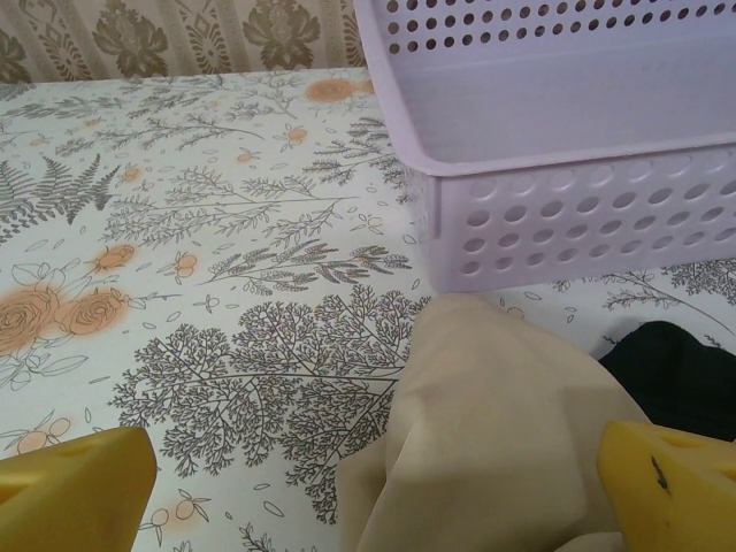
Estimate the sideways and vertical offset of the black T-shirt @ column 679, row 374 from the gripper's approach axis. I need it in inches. Right by 4.3 inches; down by 1.1 inches
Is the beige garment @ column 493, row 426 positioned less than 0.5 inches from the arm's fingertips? No
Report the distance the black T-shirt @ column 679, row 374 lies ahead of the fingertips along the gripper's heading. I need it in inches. 2.3 inches
